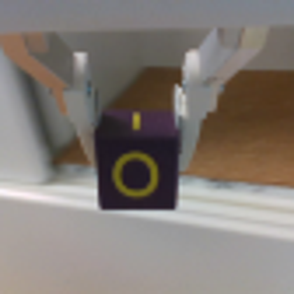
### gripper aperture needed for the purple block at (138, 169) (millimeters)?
35 mm

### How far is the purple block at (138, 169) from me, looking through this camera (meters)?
0.172 m

